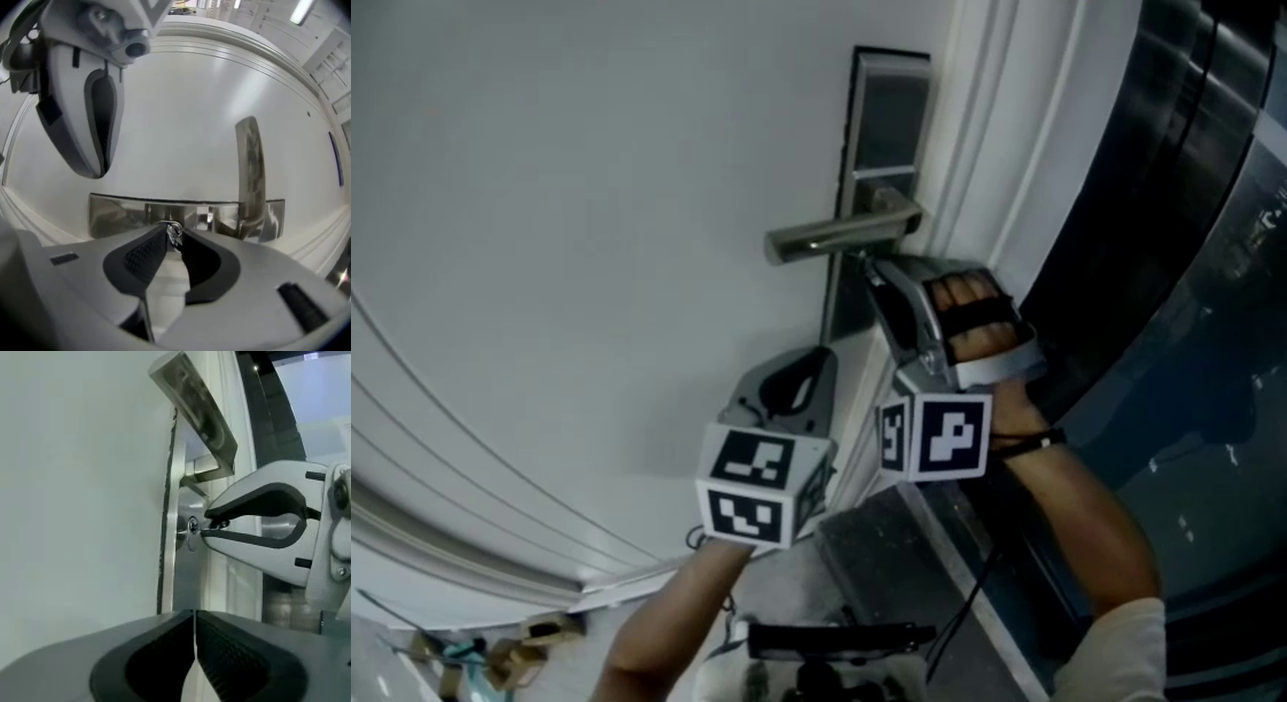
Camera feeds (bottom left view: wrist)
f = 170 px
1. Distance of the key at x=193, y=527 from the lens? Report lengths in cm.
The key at x=193, y=527 sits about 18.3 centimeters away.
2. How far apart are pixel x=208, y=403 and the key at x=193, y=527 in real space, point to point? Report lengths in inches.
Straight line: 4.6 inches.
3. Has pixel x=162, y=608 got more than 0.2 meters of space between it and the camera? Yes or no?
no
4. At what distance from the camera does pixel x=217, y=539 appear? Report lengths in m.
Pixel x=217, y=539 sits about 0.149 meters away.
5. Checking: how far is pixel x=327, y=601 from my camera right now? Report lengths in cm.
It's 8.1 centimeters away.
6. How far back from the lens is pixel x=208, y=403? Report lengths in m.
Close to 0.103 meters.
